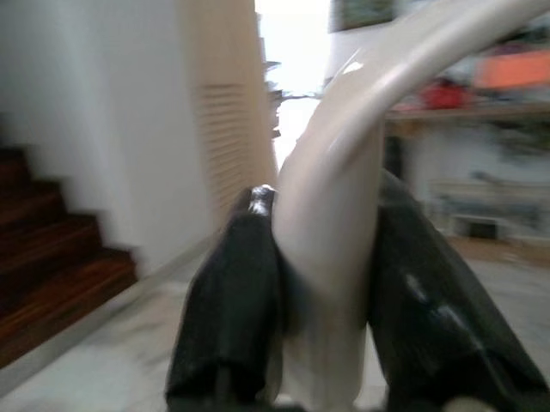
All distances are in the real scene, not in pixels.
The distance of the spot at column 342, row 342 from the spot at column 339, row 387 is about 1.8 cm.
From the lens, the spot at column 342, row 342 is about 7.5 cm away.
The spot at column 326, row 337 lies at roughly 7.4 cm from the camera.
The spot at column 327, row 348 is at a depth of 7.6 cm.
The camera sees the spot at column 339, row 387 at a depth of 8.5 cm.
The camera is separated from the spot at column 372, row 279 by 6.7 cm.
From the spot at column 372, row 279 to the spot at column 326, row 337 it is 1.8 cm.
